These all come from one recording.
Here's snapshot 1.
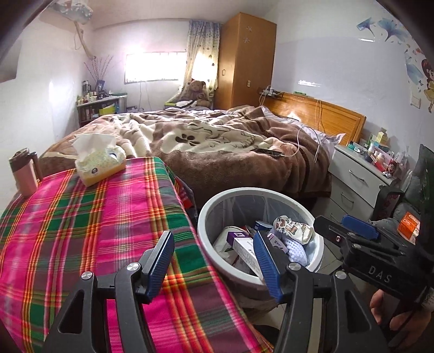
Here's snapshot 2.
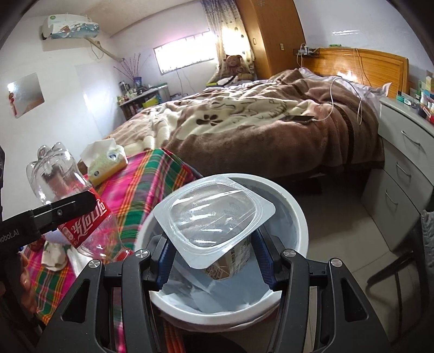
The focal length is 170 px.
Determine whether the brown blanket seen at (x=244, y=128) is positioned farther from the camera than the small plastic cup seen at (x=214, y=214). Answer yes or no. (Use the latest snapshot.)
yes
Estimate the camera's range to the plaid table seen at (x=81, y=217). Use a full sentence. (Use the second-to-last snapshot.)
The depth of the plaid table seen at (x=81, y=217) is 25.0 cm.
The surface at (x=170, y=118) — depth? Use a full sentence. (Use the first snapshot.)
The surface at (x=170, y=118) appears at a camera distance of 133.1 cm.
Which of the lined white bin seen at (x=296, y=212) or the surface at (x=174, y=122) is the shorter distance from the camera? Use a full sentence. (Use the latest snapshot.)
Of the surface at (x=174, y=122) and the lined white bin seen at (x=296, y=212), the one nearer the lens is the lined white bin seen at (x=296, y=212).
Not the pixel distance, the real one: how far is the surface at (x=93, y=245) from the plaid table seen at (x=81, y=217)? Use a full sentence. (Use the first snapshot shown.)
The straight-line distance between the surface at (x=93, y=245) and the plaid table seen at (x=81, y=217) is 8.6 cm.
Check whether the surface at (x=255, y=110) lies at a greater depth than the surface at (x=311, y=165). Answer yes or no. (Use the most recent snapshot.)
yes
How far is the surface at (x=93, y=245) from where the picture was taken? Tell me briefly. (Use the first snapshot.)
The scene depth at the surface at (x=93, y=245) is 21.0 cm.
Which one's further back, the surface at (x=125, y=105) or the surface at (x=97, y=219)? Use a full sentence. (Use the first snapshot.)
Of the surface at (x=125, y=105) and the surface at (x=97, y=219), the one sitting further away is the surface at (x=125, y=105).
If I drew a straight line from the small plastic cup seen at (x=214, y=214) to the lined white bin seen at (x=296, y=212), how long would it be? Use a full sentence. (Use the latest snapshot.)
Taking depth into account, the small plastic cup seen at (x=214, y=214) and the lined white bin seen at (x=296, y=212) are 14.9 cm apart.
